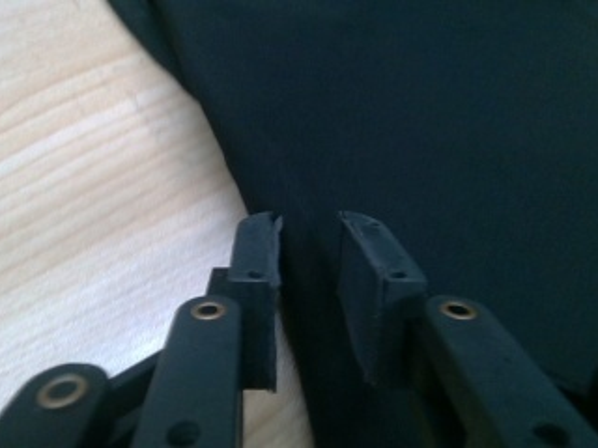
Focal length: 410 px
Q1. Could you estimate how far pixel (544, 292) is from the camera?
A1. Around 115 mm.

Q2. What's nearer the camera in this picture, pixel (425, 338) or pixel (327, 36)?
A2. Pixel (425, 338).

Q3. What's the 3D distance pixel (68, 38) to pixel (544, 292)?
A3. Around 195 mm.

